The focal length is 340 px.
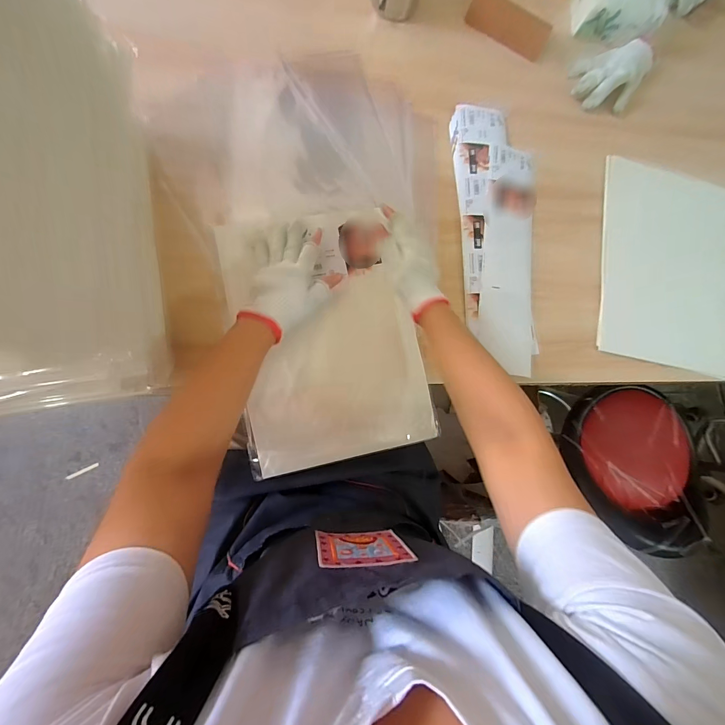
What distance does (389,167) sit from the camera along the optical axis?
0.541 metres

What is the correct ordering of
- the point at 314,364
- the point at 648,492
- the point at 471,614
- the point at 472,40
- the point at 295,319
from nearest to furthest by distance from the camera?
the point at 471,614, the point at 295,319, the point at 314,364, the point at 472,40, the point at 648,492

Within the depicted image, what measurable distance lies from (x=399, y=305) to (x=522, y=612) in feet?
1.229

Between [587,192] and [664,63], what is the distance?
1.820 ft

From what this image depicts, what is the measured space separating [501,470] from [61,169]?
0.472 meters

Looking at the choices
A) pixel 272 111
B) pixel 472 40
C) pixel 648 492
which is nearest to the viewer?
pixel 272 111

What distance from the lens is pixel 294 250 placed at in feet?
1.564

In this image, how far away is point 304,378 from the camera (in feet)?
1.591

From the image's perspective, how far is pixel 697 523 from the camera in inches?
29.66

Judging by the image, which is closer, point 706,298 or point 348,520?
point 348,520

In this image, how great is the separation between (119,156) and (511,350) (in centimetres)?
55.5

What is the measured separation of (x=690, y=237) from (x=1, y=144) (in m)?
1.018

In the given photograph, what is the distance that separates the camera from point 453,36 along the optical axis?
60.2 cm

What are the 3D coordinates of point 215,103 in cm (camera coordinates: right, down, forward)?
(-22.8, -40.1, 52.4)

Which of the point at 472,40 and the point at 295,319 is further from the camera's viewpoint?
the point at 472,40

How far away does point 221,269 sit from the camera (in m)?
0.490

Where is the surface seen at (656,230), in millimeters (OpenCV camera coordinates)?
(662, -297, 759)

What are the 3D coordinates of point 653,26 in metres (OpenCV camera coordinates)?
(0.518, -0.599, 0.601)

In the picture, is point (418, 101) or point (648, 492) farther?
point (648, 492)

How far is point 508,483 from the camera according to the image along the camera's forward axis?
327 millimetres

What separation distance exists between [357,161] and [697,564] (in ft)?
6.361

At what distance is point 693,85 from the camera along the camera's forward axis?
0.785 m

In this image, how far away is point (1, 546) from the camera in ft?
3.570
